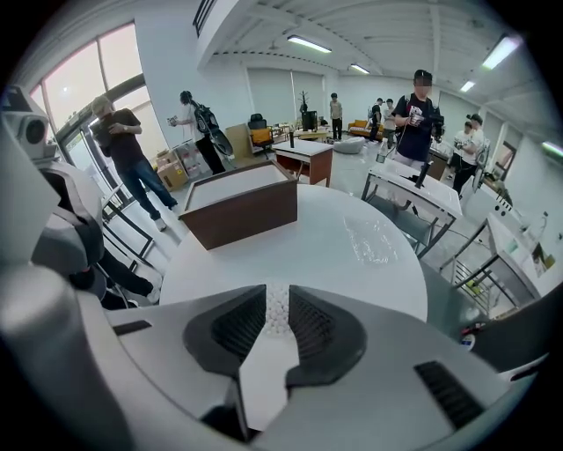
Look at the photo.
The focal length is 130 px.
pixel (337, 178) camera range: 87.9 in
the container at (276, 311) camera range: 6.5 in
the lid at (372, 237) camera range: 9.1 in
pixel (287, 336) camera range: 5.5 in
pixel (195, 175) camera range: 105.8 in
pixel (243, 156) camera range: 139.5 in
